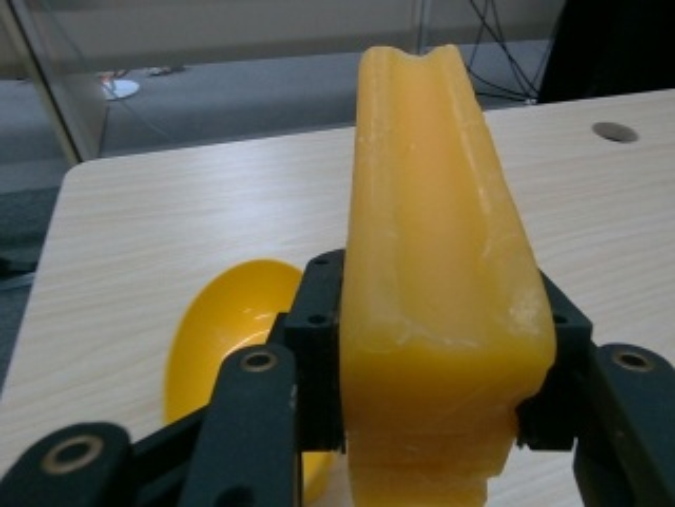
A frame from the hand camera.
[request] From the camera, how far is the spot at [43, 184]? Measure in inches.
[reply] ~57.4 inches
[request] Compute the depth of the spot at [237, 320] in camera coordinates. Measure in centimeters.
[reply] ~26.7 centimeters
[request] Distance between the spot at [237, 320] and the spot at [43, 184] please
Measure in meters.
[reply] ~1.470 meters
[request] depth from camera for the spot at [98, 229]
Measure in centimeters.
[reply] ~35.9 centimeters
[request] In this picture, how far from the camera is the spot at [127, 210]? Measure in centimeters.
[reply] ~37.7 centimeters
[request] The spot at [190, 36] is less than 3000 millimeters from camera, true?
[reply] Yes
